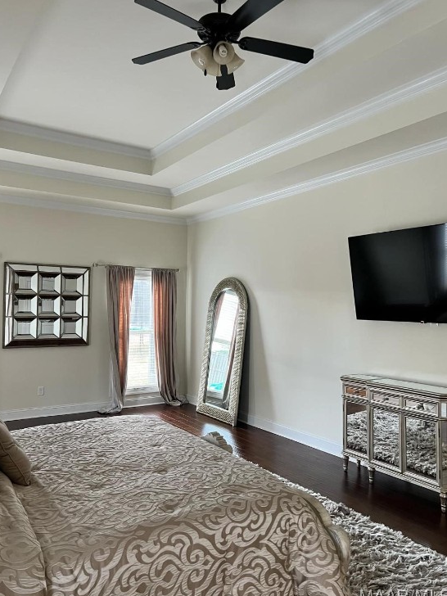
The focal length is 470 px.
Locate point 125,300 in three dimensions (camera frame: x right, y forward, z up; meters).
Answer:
(-1.40, 6.71, -0.04)

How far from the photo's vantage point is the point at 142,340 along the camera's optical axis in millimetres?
7055

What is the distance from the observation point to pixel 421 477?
3.61 m

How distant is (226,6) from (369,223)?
2380mm

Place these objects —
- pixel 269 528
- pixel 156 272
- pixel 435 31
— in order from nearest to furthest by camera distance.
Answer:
pixel 269 528 → pixel 435 31 → pixel 156 272

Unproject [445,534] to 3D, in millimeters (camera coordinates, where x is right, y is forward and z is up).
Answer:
(1472, 3119, -1565)

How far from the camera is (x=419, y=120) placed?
338 cm

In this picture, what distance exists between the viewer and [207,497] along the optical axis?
213 centimetres

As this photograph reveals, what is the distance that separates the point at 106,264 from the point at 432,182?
14.1 ft

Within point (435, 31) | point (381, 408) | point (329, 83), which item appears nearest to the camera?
point (435, 31)

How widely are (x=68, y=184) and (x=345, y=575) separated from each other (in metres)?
5.12

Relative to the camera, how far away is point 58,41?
330 cm

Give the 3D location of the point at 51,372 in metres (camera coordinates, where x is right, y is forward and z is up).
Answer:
(-2.29, 6.21, -0.99)

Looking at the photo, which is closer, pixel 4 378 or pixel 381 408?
pixel 381 408

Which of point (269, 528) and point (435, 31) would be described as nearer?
point (269, 528)

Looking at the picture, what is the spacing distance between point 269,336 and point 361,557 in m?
3.19

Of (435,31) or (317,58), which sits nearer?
(435,31)

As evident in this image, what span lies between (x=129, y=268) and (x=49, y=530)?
5129 millimetres

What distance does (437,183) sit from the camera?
3983mm

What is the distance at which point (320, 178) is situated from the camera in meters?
4.96

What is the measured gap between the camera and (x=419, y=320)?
13.1 feet

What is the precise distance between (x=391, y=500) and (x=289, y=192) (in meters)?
3.37

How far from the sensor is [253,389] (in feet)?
19.7
